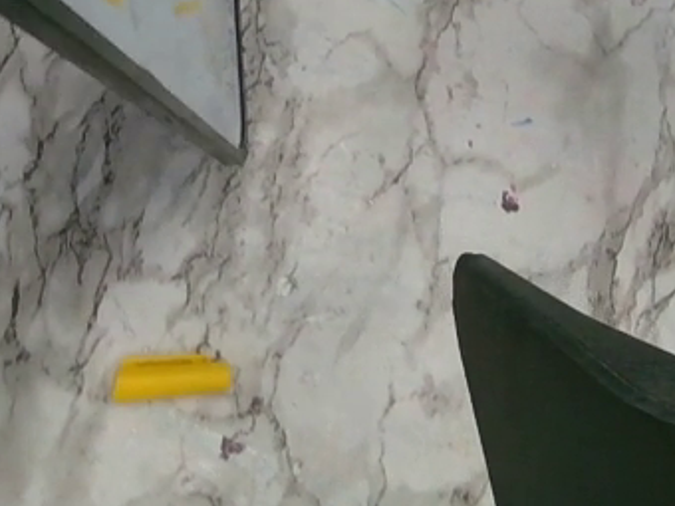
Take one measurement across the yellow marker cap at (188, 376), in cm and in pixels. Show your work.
Real size ≈ 4.2 cm
Edges: (113, 380), (232, 374)
Size in pixels = sqrt((232 - 113)^2 + (380 - 374)^2) = 119 px
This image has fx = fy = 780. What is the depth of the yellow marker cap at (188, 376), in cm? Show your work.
Distance from the camera = focal length * real size / size in pixels = 780 * 4.2 / 119 = 27.5 cm
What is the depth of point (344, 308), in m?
0.30
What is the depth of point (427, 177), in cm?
32.0
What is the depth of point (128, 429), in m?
0.27
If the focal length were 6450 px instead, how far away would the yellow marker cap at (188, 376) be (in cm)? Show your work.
Distance from the camera = focal length * real size / size in pixels = 6450 * 4.2 / 119 = 227.6 cm
